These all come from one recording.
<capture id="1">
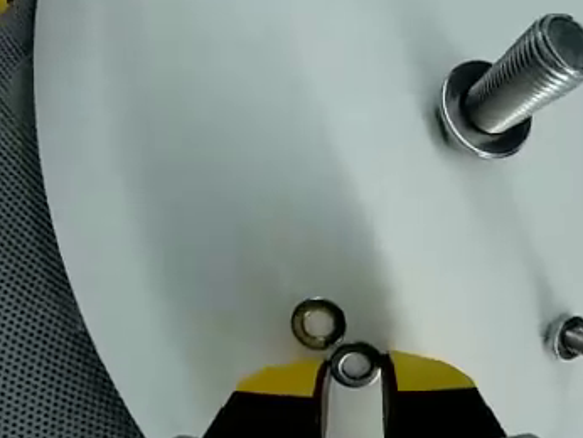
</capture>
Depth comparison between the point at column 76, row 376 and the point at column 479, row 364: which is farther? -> the point at column 76, row 376
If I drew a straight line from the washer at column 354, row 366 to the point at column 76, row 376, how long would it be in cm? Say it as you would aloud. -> thirteen centimetres
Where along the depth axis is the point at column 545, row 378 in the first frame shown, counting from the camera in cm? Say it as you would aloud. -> twelve centimetres
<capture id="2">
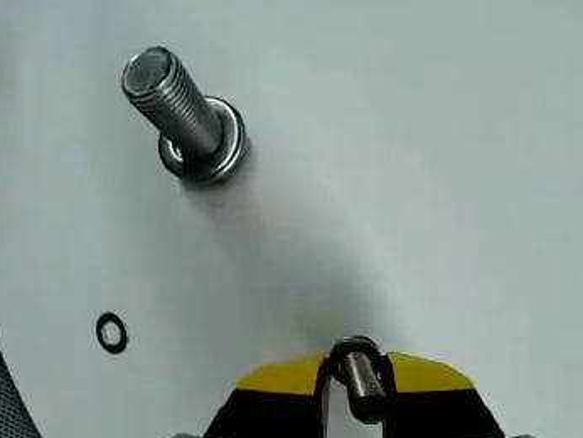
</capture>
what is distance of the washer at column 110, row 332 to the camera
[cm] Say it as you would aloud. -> fifteen centimetres
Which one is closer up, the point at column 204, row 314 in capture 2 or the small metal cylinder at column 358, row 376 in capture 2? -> the small metal cylinder at column 358, row 376 in capture 2
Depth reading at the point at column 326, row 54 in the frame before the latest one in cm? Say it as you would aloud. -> thirteen centimetres
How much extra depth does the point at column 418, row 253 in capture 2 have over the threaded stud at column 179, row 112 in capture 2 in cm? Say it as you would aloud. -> three centimetres
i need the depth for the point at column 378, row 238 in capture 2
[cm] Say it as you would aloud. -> fourteen centimetres
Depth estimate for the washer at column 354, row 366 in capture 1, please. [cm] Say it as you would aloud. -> twelve centimetres
